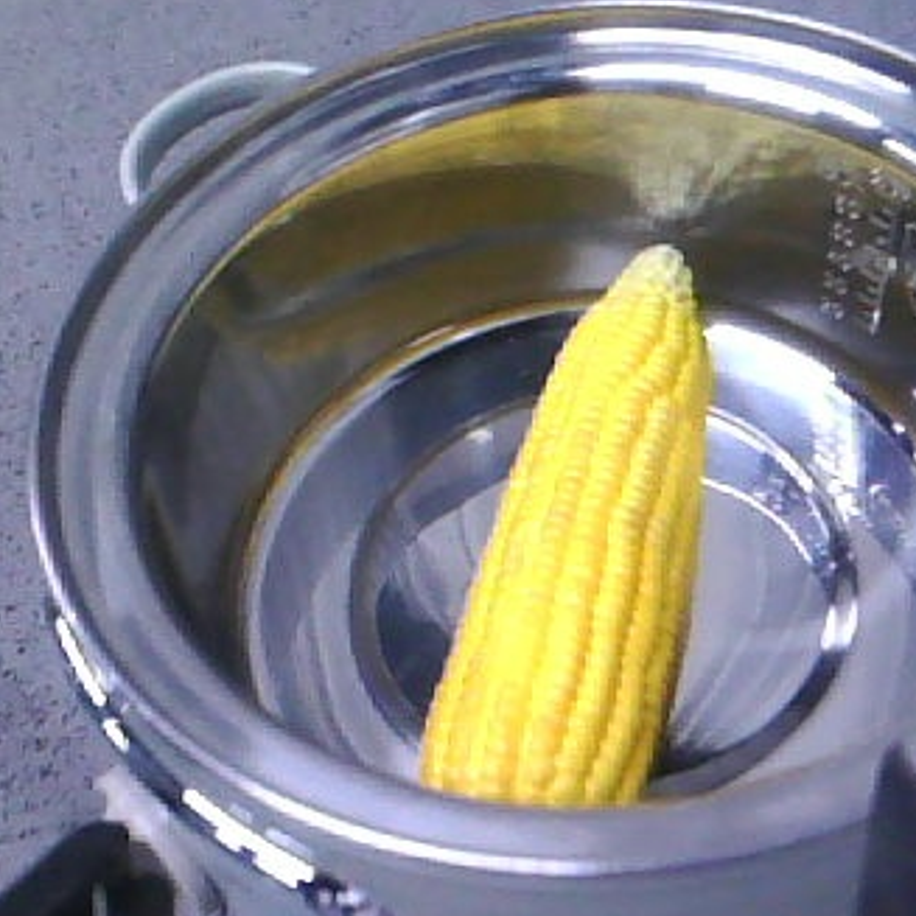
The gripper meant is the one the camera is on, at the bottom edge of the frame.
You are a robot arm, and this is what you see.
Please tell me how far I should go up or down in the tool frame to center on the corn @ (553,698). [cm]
down 6.3 centimeters

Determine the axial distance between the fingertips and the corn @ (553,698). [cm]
16.0 centimeters

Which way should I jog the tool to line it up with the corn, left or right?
right

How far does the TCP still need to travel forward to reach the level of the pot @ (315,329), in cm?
26.5 centimeters

